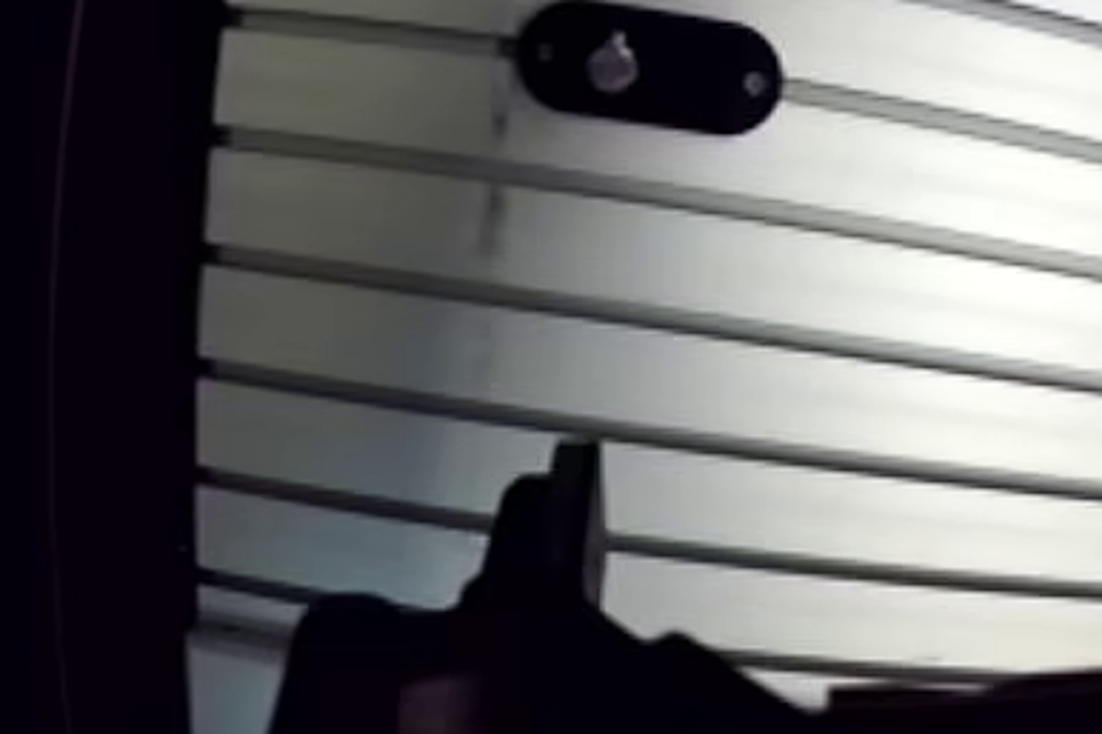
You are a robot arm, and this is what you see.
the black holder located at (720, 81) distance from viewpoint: 41.9 cm
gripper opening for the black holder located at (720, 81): 4.7 cm
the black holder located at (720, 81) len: 10.7 cm
